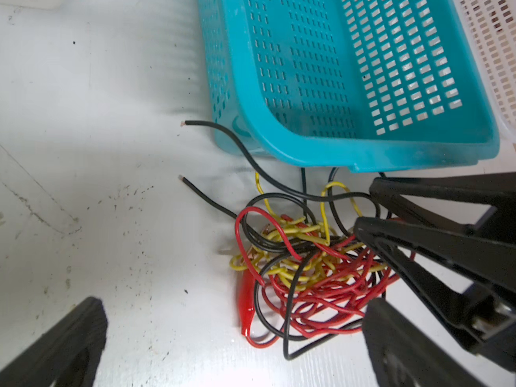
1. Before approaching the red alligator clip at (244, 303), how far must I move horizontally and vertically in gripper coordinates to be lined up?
Right 0.8 centimeters, then down 8.6 centimeters.
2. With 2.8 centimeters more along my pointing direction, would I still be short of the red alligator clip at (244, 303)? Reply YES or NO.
YES.
